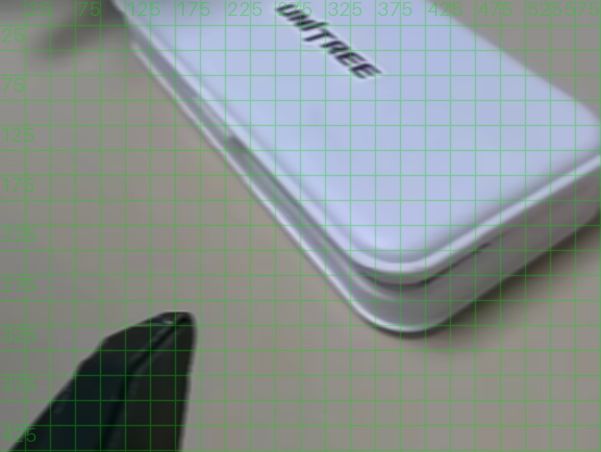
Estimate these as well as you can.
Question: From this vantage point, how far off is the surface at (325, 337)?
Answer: Somewhere near 206 millimetres.

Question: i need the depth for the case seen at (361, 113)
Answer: Maybe 226 millimetres.

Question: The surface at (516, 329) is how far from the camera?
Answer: 196 millimetres, roughly.

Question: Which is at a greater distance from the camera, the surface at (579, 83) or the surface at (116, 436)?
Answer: I think the surface at (579, 83).

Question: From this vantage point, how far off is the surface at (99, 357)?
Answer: I'd estimate 100 millimetres.

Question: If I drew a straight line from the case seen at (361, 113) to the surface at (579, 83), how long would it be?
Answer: Just about 83 millimetres.

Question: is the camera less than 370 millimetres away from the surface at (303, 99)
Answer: yes

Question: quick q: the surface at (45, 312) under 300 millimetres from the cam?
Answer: yes

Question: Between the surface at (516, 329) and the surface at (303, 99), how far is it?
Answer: 96 millimetres or so.

